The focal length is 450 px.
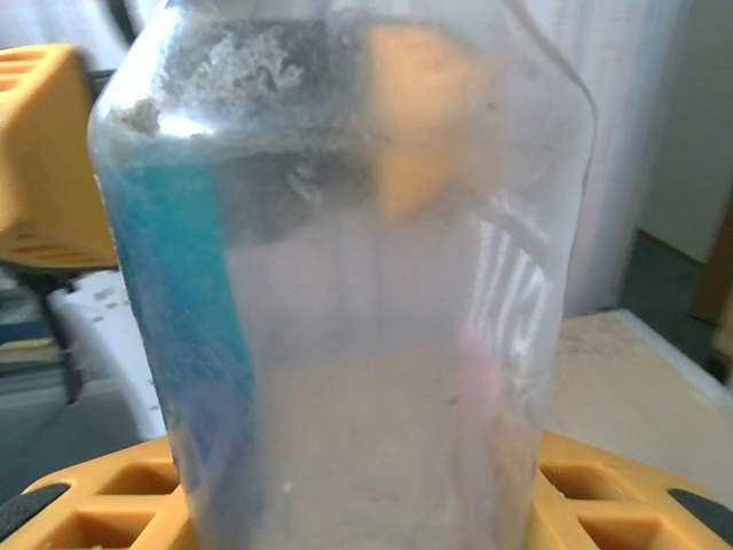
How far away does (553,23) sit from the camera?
67.7 cm

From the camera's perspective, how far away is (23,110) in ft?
0.274

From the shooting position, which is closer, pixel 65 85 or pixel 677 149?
pixel 65 85

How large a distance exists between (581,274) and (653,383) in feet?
0.852

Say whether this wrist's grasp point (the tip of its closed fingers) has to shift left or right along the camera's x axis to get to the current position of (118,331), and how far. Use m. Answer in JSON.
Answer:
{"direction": "left", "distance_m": 0.251}

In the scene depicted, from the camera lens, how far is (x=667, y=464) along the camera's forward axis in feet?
1.936

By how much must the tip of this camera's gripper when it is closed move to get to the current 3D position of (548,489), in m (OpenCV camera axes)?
(0.025, -0.003, -0.031)

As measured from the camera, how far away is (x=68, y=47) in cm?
11.3

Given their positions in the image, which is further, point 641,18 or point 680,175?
point 680,175

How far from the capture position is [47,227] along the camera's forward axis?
0.281ft

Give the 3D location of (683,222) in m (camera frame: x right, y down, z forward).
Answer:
(1.735, -0.268, 2.429)

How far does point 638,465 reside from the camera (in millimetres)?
70

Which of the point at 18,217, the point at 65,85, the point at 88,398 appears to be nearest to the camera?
the point at 18,217

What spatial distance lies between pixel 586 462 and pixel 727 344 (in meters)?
0.903

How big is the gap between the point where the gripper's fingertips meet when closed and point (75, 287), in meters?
0.443

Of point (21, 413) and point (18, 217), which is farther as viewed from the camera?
point (21, 413)

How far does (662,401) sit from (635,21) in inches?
23.04

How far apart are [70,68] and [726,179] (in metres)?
2.762

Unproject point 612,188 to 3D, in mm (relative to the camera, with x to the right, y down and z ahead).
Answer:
(453, -153, 818)

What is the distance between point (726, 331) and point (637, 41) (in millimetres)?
499

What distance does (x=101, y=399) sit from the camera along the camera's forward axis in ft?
2.525

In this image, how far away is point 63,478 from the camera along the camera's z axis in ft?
0.216

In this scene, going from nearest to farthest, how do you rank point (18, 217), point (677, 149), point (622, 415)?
point (18, 217), point (622, 415), point (677, 149)

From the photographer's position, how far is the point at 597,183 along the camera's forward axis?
814 millimetres

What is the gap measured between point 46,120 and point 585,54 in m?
0.800

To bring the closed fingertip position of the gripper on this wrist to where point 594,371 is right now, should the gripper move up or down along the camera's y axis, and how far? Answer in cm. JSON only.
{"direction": "down", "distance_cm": 13.3}

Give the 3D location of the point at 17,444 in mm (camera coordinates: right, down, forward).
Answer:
(-539, 267, 697)
